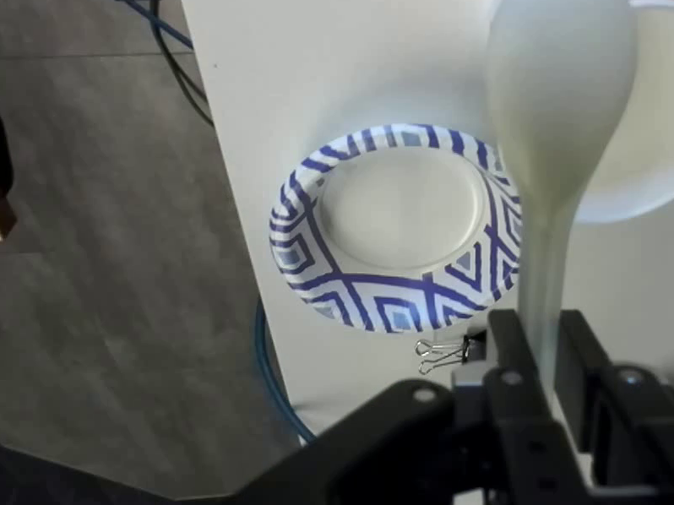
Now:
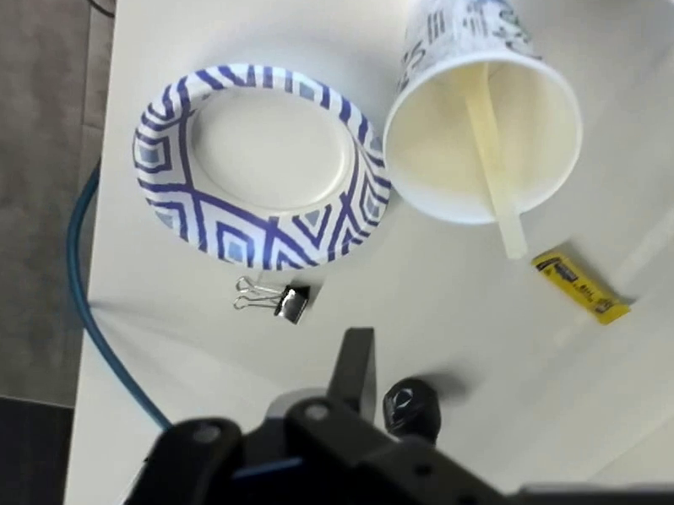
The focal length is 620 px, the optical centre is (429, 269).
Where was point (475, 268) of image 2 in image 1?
[660, 253]
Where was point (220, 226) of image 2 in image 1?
[379, 301]
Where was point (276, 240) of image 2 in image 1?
[436, 296]
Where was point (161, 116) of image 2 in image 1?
[286, 217]
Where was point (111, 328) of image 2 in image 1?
[318, 424]
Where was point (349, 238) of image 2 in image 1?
[508, 270]
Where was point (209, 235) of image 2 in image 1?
[371, 312]
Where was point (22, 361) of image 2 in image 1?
[275, 457]
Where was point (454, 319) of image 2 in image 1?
[656, 315]
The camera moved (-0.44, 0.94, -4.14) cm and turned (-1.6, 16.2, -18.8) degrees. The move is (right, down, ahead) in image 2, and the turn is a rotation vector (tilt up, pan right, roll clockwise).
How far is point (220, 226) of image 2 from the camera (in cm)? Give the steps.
Same point in image 1: (379, 301)
Lens distortion: small
Corrected for the turn = (379, 301) rotated by (1.6, -16.2, 18.8) degrees = (191, 236)
Parallax in x = 191 - 220 = -29 px
Pixels from centre = 191 - 429 = -238 px
Depth = (focal length * move right - pixels from centre * move ahead) / parallax = (620 * (-0.44) - (-238) * (-4.14)) / (-29) = (-272.8 - 985.32) / (-29) = -1258.12 / (-29) = 43.4 cm
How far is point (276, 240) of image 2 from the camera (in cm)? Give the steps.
Same point in image 1: (436, 296)
Lens distortion: small
Corrected for the turn = (436, 296) rotated by (1.6, -16.2, 18.8) degrees = (253, 251)
Parallax in x = 253 - 276 = -23 px
Pixels from centre = 253 - 429 = -176 px
Depth = (focal length * move right - pixels from centre * move ahead) / parallax = (620 * (-0.44) - (-176) * (-4.14)) / (-23) = (-272.8 - 728.64) / (-23) = -1001.44 / (-23) = 43.5 cm
